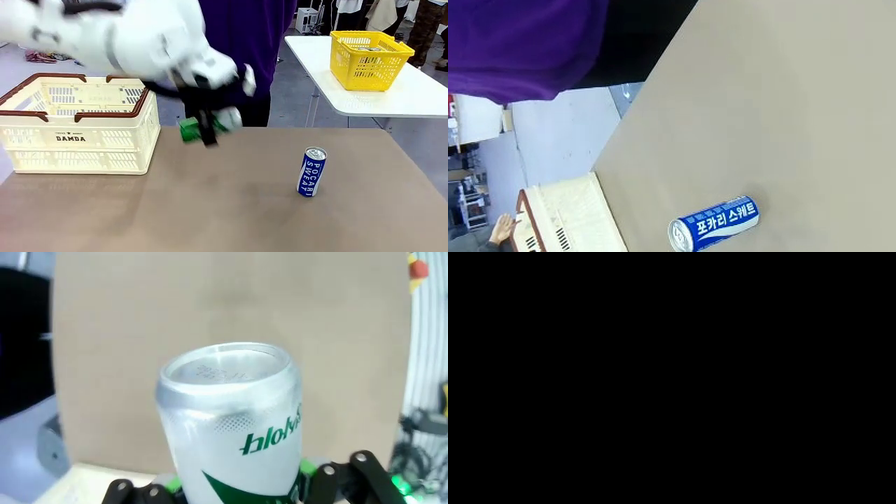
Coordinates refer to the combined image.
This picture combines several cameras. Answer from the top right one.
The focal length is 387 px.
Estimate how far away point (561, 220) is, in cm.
90.5
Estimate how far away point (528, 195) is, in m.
0.884
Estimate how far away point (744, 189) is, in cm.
59.2
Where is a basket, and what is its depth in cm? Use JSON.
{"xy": [569, 230], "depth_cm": 90.4}
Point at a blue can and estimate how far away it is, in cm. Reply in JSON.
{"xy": [714, 225], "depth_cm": 52.1}
